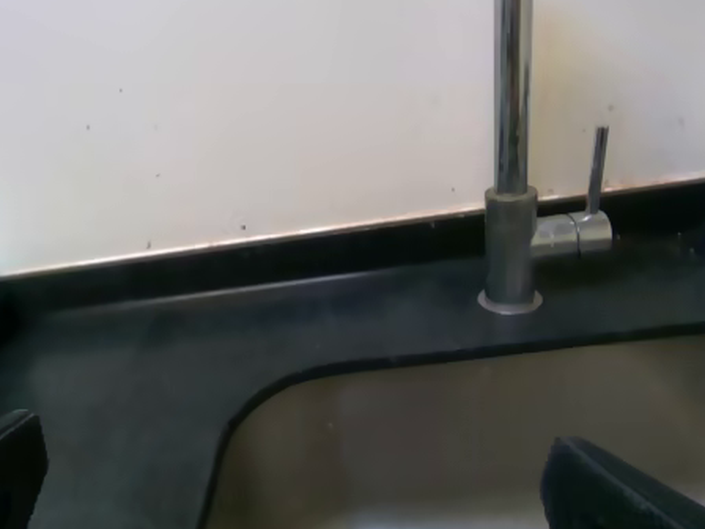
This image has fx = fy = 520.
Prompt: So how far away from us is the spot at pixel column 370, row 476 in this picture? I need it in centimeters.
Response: 40.3

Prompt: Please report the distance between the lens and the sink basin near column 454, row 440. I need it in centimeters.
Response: 39.9

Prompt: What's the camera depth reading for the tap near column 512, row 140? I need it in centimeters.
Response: 36.7

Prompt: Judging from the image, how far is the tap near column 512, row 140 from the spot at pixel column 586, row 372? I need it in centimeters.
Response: 17.1

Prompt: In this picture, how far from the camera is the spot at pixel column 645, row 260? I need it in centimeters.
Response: 46.2

